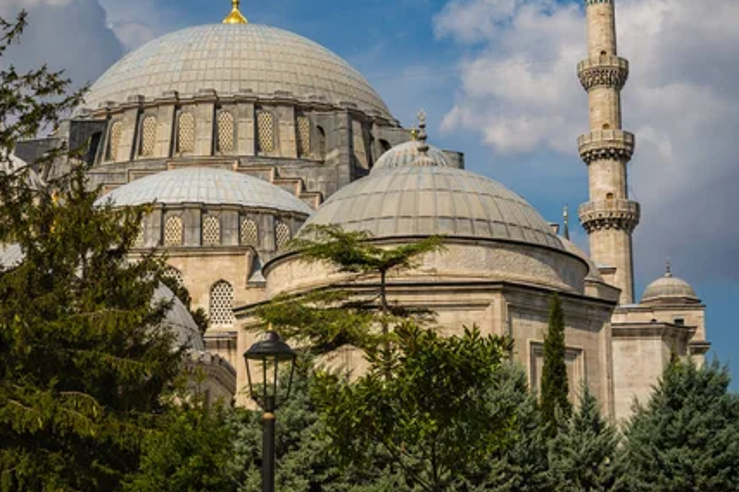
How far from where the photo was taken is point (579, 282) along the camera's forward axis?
27254 millimetres

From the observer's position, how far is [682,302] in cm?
4707

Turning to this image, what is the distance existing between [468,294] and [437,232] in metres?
1.40

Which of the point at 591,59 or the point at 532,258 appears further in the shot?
the point at 591,59

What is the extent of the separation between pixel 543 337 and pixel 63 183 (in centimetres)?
991

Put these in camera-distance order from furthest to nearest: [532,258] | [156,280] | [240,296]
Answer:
[240,296], [532,258], [156,280]

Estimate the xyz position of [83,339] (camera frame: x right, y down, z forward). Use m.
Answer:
(-3.26, 1.06, 17.18)

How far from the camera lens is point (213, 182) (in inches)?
1647

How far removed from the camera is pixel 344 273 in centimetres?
2466

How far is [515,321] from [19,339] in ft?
35.5

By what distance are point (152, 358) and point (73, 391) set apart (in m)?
2.00

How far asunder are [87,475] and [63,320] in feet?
5.89

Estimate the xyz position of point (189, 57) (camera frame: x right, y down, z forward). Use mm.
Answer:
(-6355, -6628, 52812)

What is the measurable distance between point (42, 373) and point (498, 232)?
10877mm

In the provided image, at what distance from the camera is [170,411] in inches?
780

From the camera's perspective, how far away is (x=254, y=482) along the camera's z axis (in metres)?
17.4

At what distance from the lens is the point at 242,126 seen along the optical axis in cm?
4876

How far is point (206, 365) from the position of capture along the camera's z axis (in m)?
29.9

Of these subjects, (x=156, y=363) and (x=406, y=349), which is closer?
(x=406, y=349)

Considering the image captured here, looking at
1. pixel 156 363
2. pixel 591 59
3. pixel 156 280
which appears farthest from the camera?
pixel 591 59

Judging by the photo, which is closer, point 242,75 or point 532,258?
point 532,258

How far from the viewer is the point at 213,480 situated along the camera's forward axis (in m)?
17.2

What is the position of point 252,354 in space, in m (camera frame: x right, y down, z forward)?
(-0.88, 0.83, 11.43)
